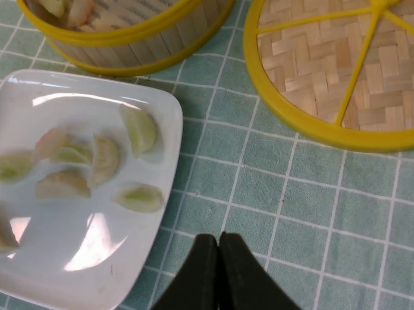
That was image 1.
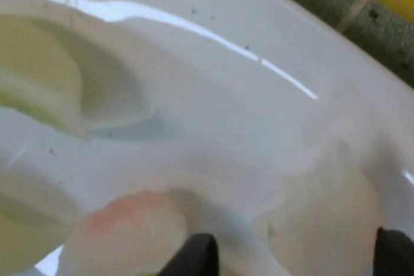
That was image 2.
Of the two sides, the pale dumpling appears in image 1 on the left.
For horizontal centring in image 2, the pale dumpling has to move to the left.
